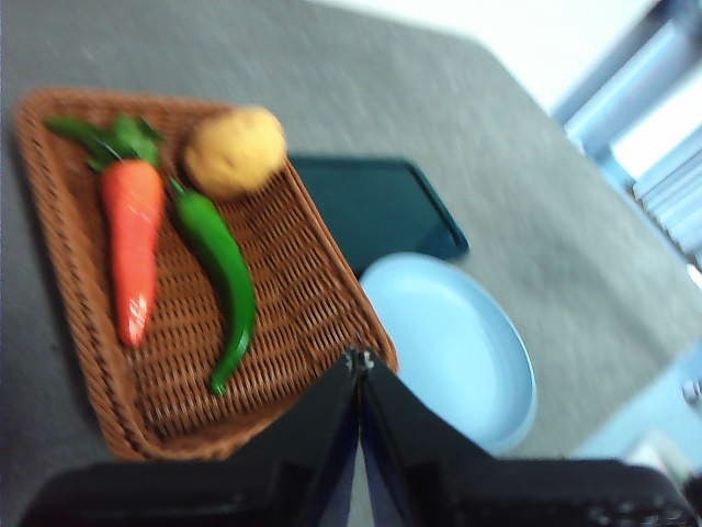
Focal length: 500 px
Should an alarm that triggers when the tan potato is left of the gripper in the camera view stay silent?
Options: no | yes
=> no
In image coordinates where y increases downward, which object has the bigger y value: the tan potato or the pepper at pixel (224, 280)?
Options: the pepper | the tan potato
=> the pepper
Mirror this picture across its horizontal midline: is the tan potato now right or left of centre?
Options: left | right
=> left
